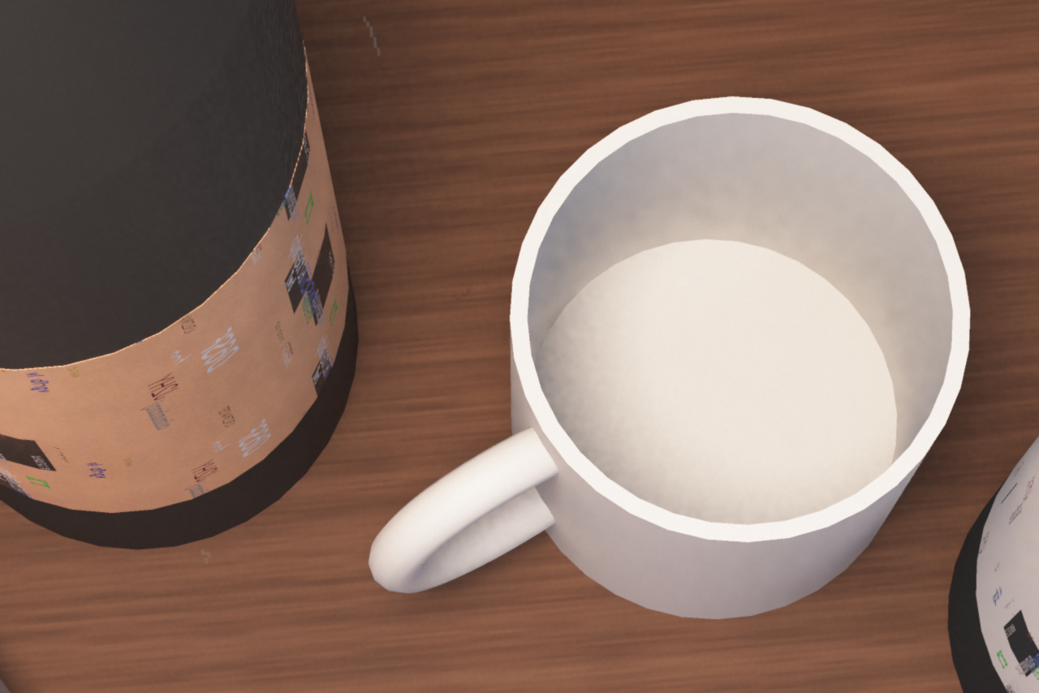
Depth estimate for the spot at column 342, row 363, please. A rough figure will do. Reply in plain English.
The spot at column 342, row 363 sits about 60cm away.

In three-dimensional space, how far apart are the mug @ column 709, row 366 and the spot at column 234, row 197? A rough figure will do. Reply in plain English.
Estimated: 20cm.

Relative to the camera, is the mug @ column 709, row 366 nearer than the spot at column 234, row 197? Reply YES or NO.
NO

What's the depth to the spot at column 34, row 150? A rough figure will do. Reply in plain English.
I'd estimate 38cm.

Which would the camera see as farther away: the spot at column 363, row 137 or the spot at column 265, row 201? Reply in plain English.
The spot at column 363, row 137 is deeper.

